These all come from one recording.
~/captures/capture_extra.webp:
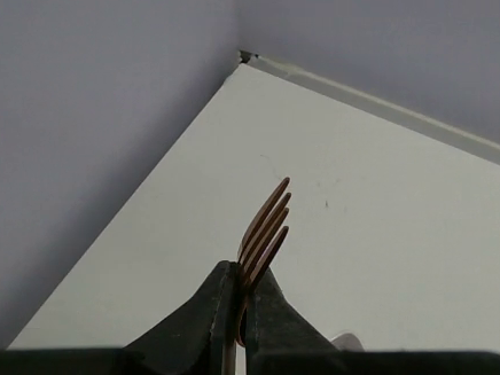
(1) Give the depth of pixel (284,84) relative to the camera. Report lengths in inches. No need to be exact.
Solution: 22
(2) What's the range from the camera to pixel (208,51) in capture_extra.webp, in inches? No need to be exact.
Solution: 21
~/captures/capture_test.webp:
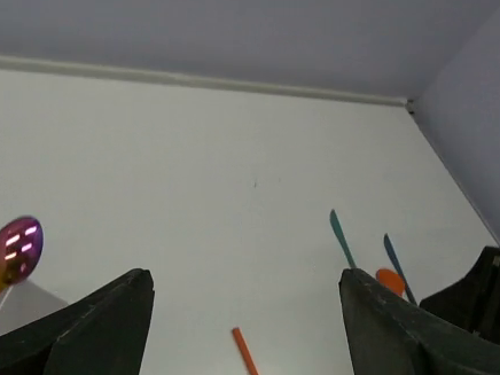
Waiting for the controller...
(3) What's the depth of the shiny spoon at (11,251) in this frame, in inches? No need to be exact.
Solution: 13
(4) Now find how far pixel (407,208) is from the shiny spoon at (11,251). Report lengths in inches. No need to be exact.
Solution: 24
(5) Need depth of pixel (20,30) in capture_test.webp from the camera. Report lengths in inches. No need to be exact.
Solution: 23
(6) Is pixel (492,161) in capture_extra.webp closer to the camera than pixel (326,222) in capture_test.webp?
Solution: yes
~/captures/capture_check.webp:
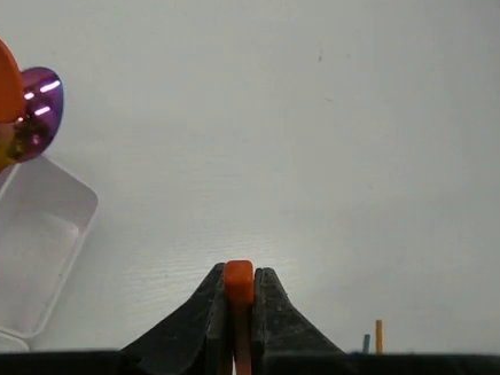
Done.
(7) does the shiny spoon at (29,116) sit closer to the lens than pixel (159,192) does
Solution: yes
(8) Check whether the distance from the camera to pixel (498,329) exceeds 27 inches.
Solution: no
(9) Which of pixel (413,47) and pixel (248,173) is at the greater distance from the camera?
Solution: pixel (413,47)
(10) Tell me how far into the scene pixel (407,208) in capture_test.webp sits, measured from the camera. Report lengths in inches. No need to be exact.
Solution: 29
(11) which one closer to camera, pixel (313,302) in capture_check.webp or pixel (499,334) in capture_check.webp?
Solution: pixel (313,302) in capture_check.webp
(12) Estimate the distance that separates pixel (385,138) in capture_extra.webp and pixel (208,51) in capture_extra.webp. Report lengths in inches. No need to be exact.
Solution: 9
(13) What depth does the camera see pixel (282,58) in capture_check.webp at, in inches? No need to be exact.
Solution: 19
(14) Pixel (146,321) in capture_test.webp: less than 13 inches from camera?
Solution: yes
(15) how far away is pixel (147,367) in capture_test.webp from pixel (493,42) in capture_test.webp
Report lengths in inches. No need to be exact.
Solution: 33
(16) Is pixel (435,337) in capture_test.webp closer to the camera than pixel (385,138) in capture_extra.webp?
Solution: yes
